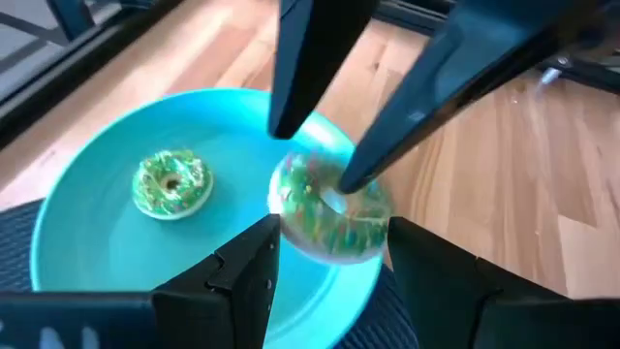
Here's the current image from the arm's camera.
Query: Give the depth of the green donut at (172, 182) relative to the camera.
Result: Its depth is about 203 mm.
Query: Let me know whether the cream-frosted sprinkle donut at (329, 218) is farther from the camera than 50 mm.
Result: Yes.
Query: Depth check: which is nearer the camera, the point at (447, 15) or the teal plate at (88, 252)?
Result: It looks like the teal plate at (88, 252) is nearer.
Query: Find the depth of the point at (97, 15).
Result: Somewhere near 301 mm.
